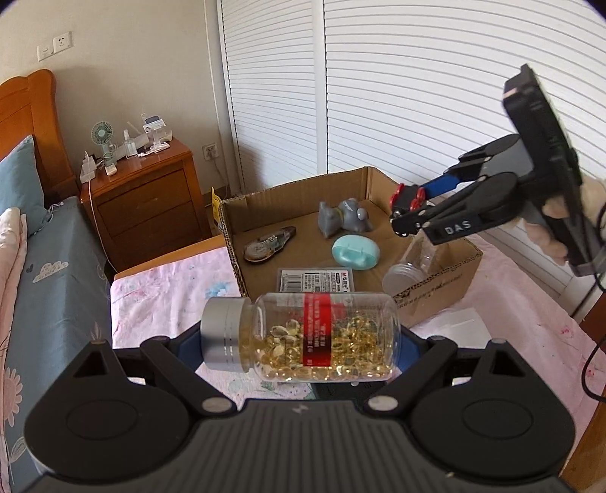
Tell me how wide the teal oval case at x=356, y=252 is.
2 inches.
